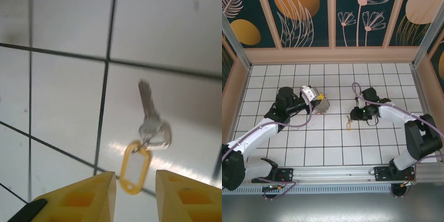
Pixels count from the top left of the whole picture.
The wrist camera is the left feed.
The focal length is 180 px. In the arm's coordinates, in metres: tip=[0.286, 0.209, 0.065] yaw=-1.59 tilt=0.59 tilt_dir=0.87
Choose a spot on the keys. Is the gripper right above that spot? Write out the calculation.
Keys: pixel (149, 126)
Spot straight below the gripper: (167, 151)
Offset right in the image ~ -0.013 m
Offset up in the image ~ 0.019 m
Image right, in the arm's axes = (cos(yaw), sin(yaw)) = (cos(-1.59), sin(-1.59)) = (-0.019, -1.000)
Image up, in the arm's axes = (-sin(yaw), cos(yaw)) = (1.000, -0.019)
Move = offset right * image right + offset up * image up = -0.013 * (-0.019, -1.000) + 0.019 * (1.000, -0.019) = (0.019, 0.013) m
Goal = tip + move = (0.286, 0.209) + (0.019, 0.013) = (0.305, 0.222) m
Distance to move = sqrt(0.019**2 + 0.013**2) = 0.023 m
Lined up (within 0.02 m)? 0.023 >= 0.02, so no
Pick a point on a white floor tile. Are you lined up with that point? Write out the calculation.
White floor tile: pixel (63, 92)
Spot straight below the gripper: (167, 151)
Offset right in the image ~ -0.104 m
Offset up in the image ~ 0.047 m
Image right, in the arm's axes = (cos(yaw), sin(yaw)) = (cos(-1.59), sin(-1.59)) = (-0.019, -1.000)
Image up, in the arm's axes = (-sin(yaw), cos(yaw)) = (1.000, -0.019)
Move = offset right * image right + offset up * image up = -0.104 * (-0.019, -1.000) + 0.047 * (1.000, -0.019) = (0.049, 0.103) m
Goal = tip + move = (0.286, 0.209) + (0.049, 0.103) = (0.335, 0.312) m
Distance to move = sqrt(0.049**2 + 0.103**2) = 0.114 m
Lined up (within 0.02 m)? 0.114 >= 0.02, so no
